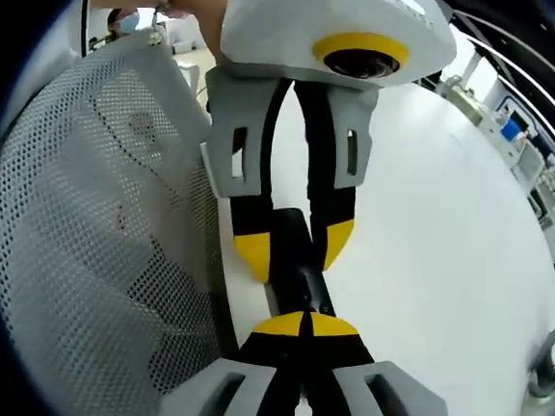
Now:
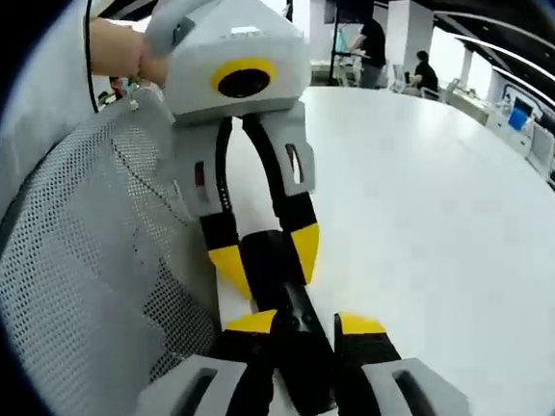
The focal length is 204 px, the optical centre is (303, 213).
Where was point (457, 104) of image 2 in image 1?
[453, 99]
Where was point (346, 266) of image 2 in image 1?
[363, 256]
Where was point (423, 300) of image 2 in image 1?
[424, 295]
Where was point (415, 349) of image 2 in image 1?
[416, 337]
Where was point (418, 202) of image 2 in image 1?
[423, 199]
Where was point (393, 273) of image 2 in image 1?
[402, 266]
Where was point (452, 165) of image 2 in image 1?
[451, 165]
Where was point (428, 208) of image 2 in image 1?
[431, 206]
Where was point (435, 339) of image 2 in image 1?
[430, 330]
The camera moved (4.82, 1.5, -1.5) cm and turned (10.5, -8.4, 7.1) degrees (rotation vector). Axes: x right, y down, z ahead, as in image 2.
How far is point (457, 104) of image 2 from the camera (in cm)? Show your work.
Match in image 1: (453, 99)
Lens distortion: too large to triangulate
Estimated depth ≈ 163.9 cm
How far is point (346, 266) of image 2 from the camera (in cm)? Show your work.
Match in image 1: (363, 256)
Lens distortion: small
Corrected for the turn = (363, 256) rotated by (-10.5, 8.4, -7.1) degrees = (410, 290)
Disparity in x = 410 - 346 = 64 px
Pixels from centre = 410 - 303 = 107 px
Depth = (focal length * move right - pixels from centre * move ahead) / disparity = (204 * 4.82 - 107 * (-1.5)) / 64 = (983.28 - (-160.5)) / 64 = 1143.78 / 64 = 17.9 cm
